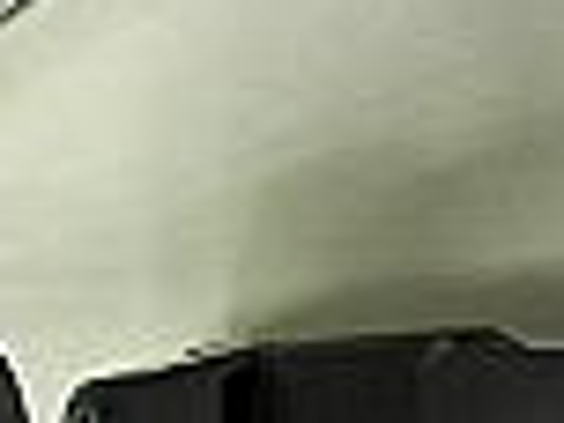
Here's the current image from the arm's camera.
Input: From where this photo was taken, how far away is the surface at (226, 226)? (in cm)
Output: Approximately 96.5 centimetres.
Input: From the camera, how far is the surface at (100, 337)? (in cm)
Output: Approximately 109.1 centimetres.
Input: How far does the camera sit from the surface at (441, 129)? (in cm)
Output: Approximately 79.4 centimetres.
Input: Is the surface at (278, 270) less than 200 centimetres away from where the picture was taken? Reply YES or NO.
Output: YES.
